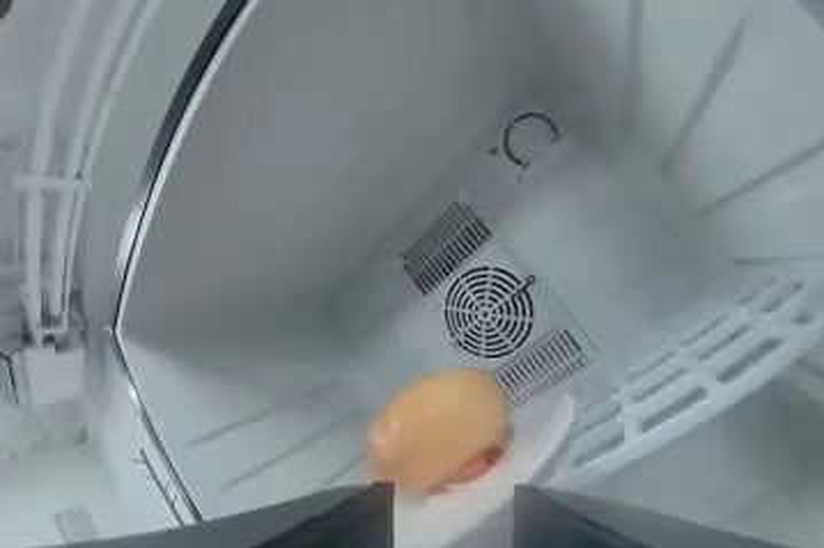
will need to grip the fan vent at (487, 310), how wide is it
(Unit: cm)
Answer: 8.2 cm
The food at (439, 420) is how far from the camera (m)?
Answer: 0.162 m
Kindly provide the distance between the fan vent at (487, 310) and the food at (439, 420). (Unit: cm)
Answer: 16.0 cm
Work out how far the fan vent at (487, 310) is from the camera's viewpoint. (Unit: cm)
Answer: 30.7 cm
